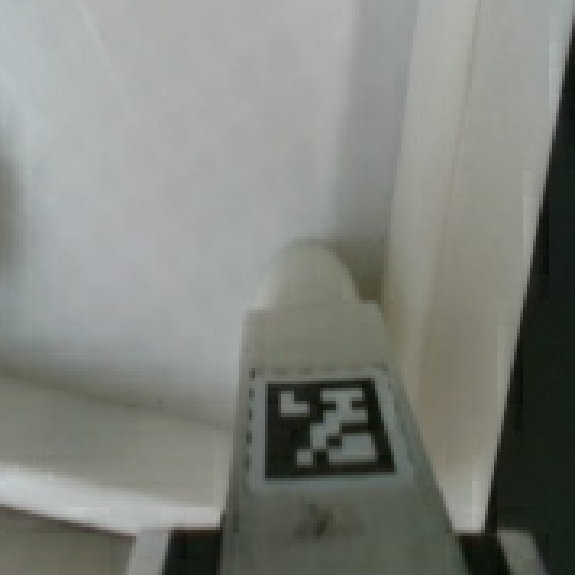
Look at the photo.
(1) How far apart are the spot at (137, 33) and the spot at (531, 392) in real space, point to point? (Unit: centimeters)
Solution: 12.7 centimeters
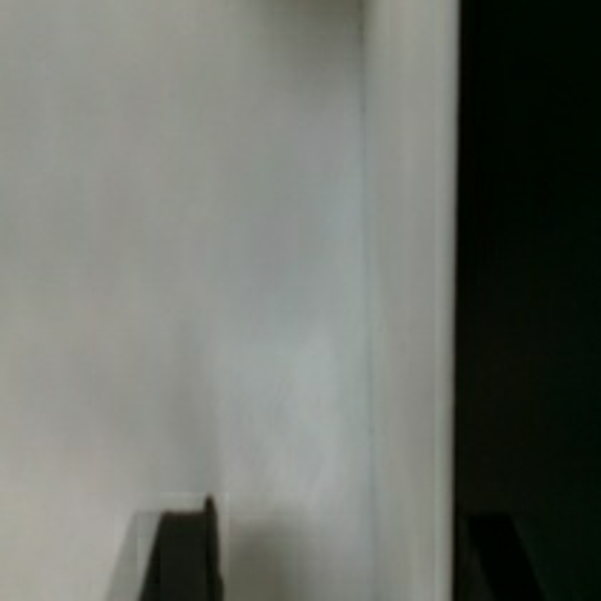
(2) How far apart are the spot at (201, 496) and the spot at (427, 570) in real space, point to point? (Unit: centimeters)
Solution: 4.5 centimeters
